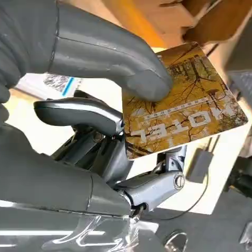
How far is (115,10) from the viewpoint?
0.838 ft

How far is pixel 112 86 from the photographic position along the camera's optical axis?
0.968 feet

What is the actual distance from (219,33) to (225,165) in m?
0.442

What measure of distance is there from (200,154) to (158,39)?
0.278 m

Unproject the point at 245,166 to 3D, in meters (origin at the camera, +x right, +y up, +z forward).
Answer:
(0.492, -0.166, 0.864)

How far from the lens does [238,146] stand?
0.578 meters

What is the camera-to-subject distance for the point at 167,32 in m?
0.223

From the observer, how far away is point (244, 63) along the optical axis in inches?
15.02

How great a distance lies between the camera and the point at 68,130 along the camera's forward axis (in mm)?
275

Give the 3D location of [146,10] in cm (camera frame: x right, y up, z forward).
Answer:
(2.0, 10.9, 21.4)

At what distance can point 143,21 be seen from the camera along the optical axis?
23.5cm

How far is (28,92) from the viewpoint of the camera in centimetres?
23.6

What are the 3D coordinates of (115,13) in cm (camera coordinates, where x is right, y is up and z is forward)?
(-1.0, 12.7, 26.2)

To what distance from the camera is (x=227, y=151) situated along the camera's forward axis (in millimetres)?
545
